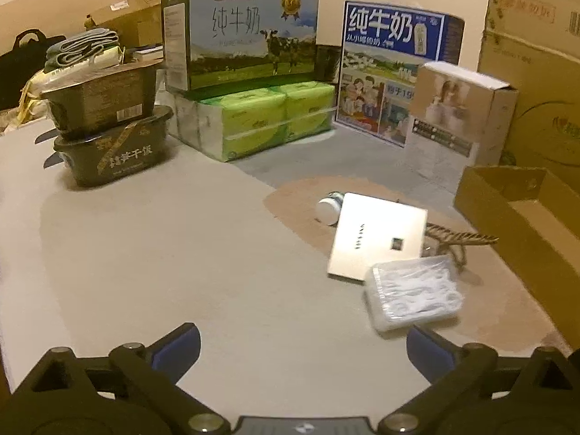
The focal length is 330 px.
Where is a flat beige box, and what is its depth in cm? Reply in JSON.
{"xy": [380, 235], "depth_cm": 32.6}
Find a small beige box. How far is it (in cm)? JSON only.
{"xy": [461, 115], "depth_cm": 42.2}
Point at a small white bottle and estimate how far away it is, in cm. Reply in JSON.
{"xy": [330, 207], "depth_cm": 38.4}
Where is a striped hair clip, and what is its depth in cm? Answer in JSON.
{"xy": [456, 236], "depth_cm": 32.5}
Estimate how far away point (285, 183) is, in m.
0.469
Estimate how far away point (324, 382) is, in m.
0.238
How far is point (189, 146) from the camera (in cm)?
56.1
